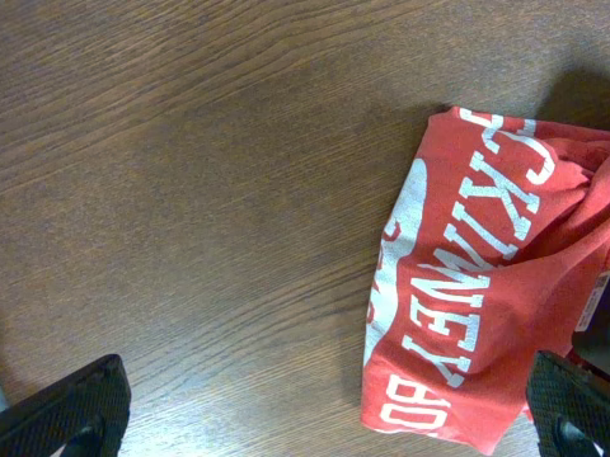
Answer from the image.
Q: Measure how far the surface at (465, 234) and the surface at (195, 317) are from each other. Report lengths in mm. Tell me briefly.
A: ~187 millimeters
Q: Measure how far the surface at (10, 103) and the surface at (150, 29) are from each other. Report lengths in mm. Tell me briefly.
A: ~99 millimeters
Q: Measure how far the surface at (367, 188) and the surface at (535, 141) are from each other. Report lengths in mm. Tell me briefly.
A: ~101 millimeters
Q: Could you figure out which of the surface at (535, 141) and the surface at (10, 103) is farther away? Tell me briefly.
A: The surface at (10, 103) is further.
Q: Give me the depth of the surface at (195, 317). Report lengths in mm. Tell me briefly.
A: I'd estimate 289 millimeters.
